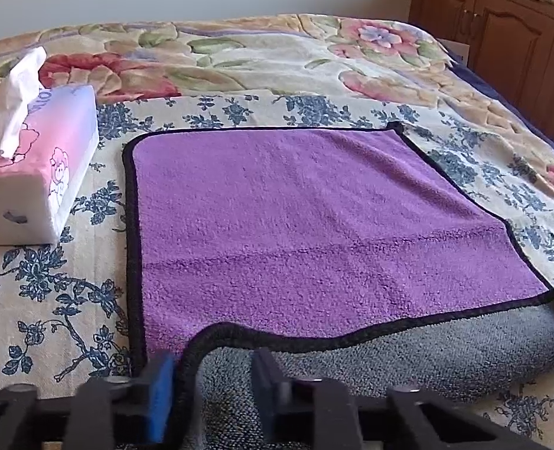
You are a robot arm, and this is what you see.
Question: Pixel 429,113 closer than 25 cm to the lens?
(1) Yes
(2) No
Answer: (2) No

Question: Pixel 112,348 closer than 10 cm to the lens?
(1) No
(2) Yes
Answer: (1) No

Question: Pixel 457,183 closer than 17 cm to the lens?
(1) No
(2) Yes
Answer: (1) No

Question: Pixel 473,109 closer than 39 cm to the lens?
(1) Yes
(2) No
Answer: (2) No

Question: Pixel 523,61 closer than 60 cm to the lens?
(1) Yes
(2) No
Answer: (2) No

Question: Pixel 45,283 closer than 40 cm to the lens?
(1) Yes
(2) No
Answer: (1) Yes

